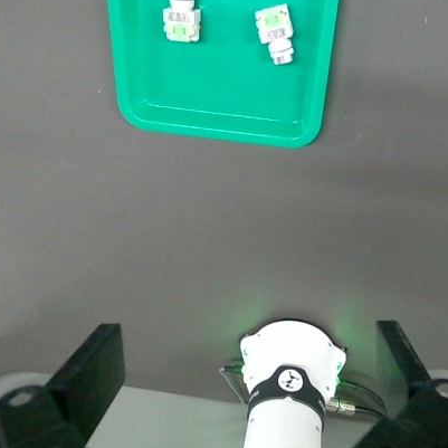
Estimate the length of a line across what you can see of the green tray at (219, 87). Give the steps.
True span ≈ 26.7 cm
Edges: (111, 30), (334, 30)
Span in pixels = 334 - 111 = 223 px
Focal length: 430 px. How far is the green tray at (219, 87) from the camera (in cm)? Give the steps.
Depth = focal length · true span / span in pixels = 430 · 26.7 / 223 = 51.5 cm
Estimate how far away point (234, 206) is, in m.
0.657
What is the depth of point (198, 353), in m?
0.828
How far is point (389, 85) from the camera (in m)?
0.543
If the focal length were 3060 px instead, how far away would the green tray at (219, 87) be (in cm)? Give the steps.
Depth = focal length · true span / span in pixels = 3060 · 26.7 / 223 = 366.4 cm
